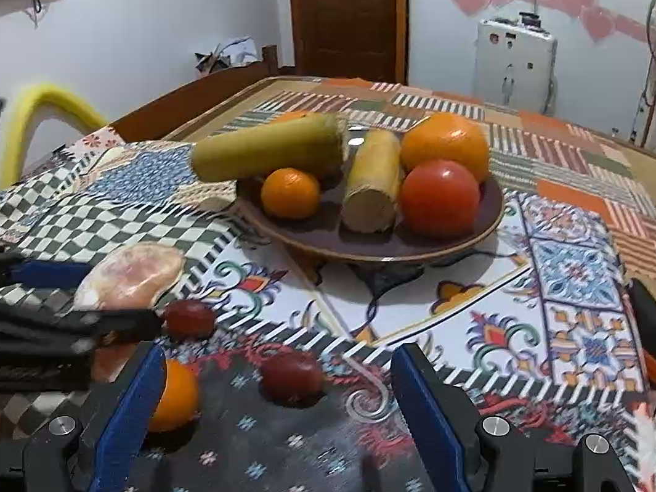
1. Suppose this photo were printed on window glass so it reads correctly from indoors. Seen from outdoors, is the red tomato at pixel (439, 195) to the left or right of the small orange at pixel (292, 192)?
A: right
B: left
B
2. If a visual-servo error is the small orange at pixel (292, 192)'s pixel position minus the red tomato at pixel (439, 195)'s, does the x part of that error point right or left?
A: right
B: left
B
